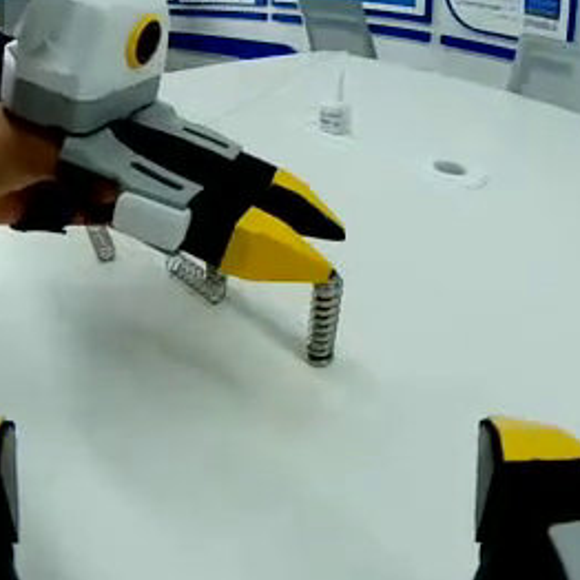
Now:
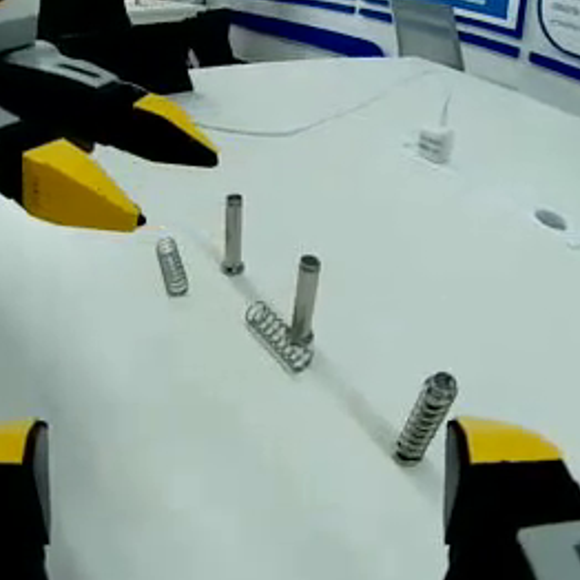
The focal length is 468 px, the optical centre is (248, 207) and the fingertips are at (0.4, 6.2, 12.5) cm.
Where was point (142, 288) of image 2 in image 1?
[81, 263]
